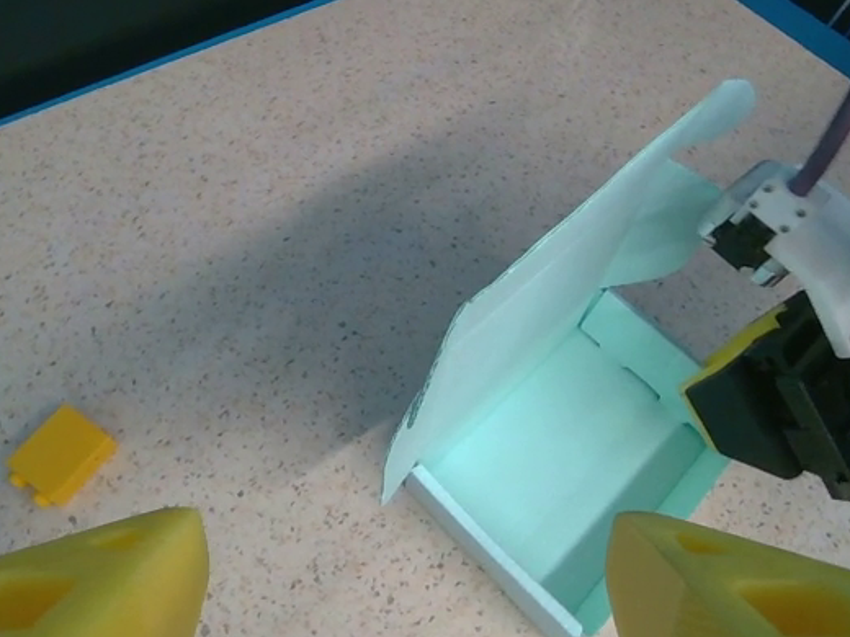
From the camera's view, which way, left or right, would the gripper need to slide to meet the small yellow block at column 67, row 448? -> left
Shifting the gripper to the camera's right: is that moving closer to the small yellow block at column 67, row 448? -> no
